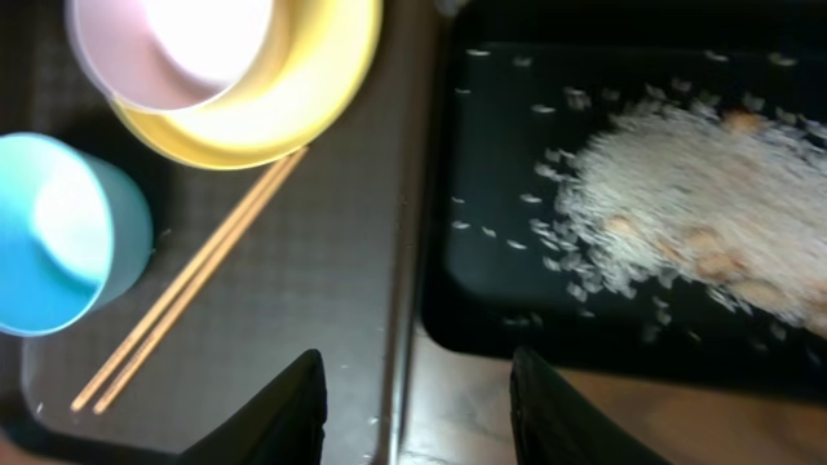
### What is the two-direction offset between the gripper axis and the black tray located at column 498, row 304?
0.052 metres right, 0.074 metres down

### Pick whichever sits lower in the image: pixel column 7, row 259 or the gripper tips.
The gripper tips

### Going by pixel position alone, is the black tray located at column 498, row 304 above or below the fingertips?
Above

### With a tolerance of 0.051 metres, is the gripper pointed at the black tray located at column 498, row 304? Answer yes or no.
No

